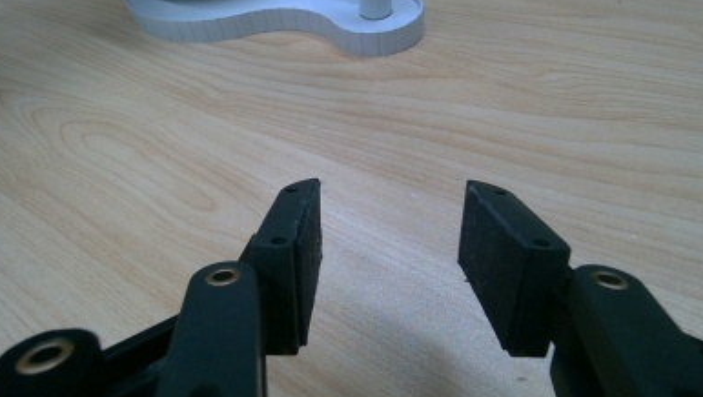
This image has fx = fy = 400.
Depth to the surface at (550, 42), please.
Roughly 9.0 inches.

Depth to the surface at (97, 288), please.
Roughly 6.1 inches.

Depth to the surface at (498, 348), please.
Roughly 4.9 inches.

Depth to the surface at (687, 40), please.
Roughly 8.5 inches.

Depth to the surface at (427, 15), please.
Roughly 10.4 inches.

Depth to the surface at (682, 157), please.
Roughly 6.5 inches.

